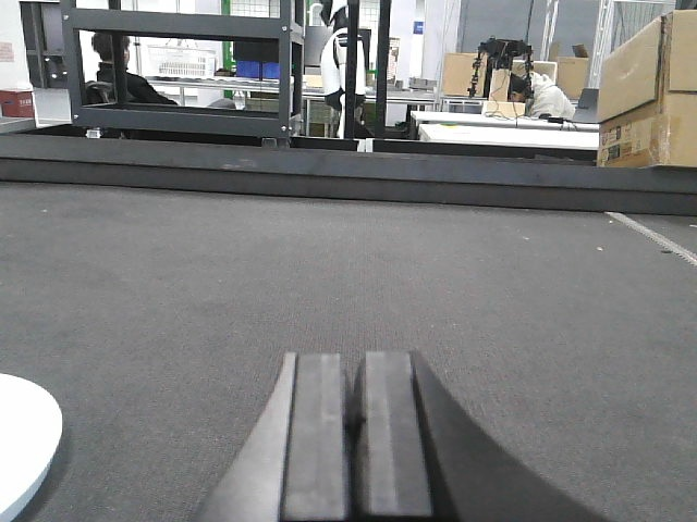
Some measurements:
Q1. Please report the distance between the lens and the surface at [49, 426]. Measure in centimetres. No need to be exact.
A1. 33

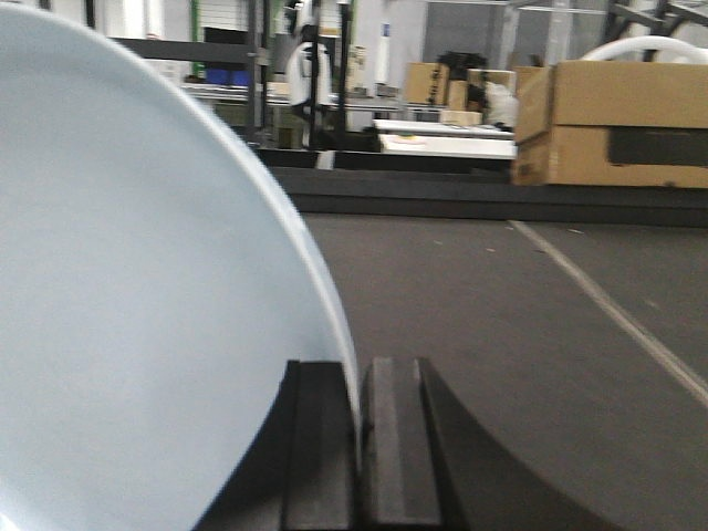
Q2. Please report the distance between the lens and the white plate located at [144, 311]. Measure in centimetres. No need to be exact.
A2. 15

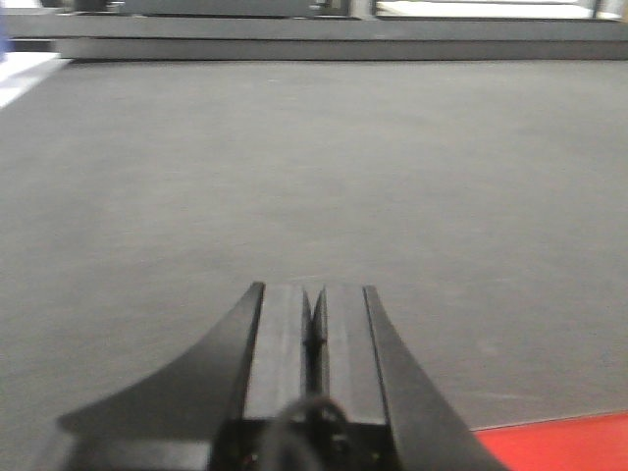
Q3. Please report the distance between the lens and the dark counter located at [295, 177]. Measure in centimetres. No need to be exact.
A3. 50

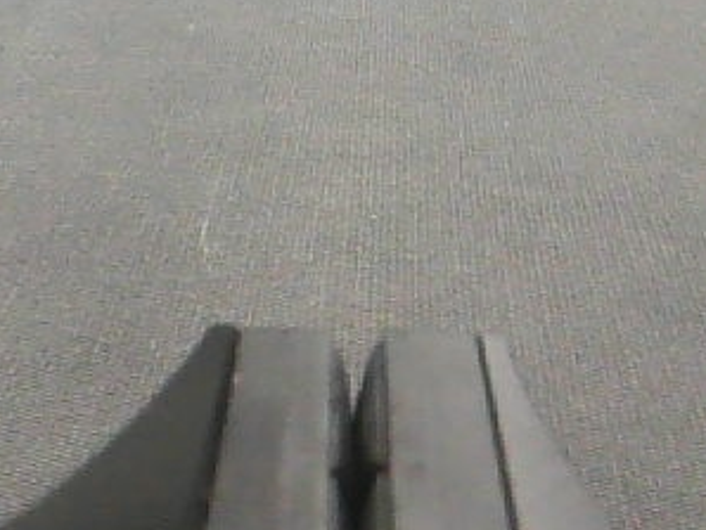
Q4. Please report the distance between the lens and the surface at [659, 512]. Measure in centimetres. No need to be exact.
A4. 28

